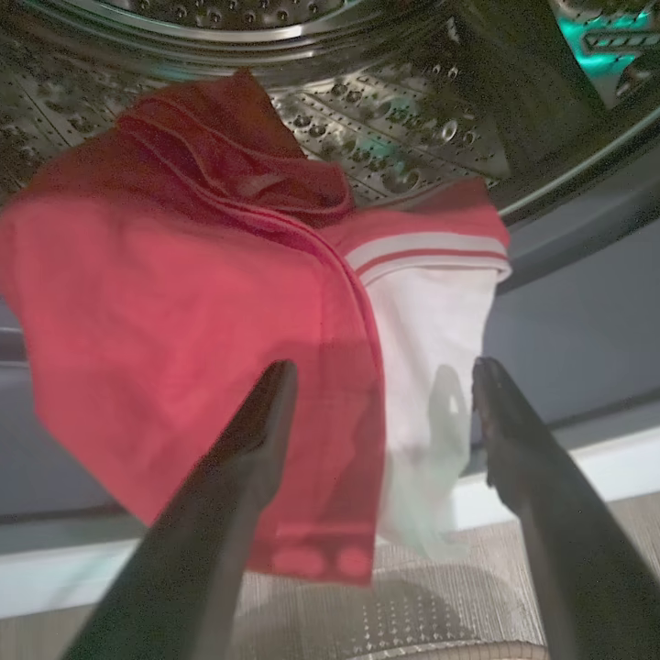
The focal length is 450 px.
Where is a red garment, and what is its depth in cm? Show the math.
Position in the image: (173, 236)
Edge pixels: (3, 213), (382, 379)
Size in the image = sqrt((382 - 3)^2 + (379 - 213)^2) = 414 px
Real size ≈ 11.9 cm
Distance from the camera = focal length * real size / size in the image = 450 * 11.9 / 414 = 12.9 cm
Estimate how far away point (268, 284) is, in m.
0.144
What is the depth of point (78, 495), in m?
0.133
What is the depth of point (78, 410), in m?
0.118
